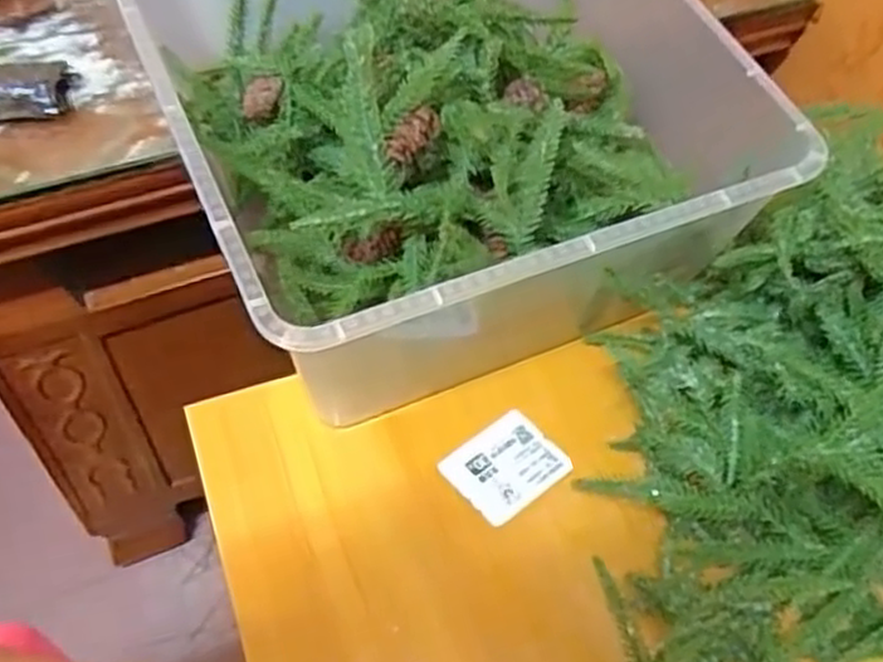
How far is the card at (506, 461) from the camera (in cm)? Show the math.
Opposite edges: (463, 500), (546, 435)
True size ~ 5.7 cm
Size in pixels = sqrt((546 - 463)**2 + (500 - 435)**2) = 105 px
Focal length ~ 850 px
Distance = focal length * true size / size in pixels = 850 * 5.7 / 105 = 46.1 cm
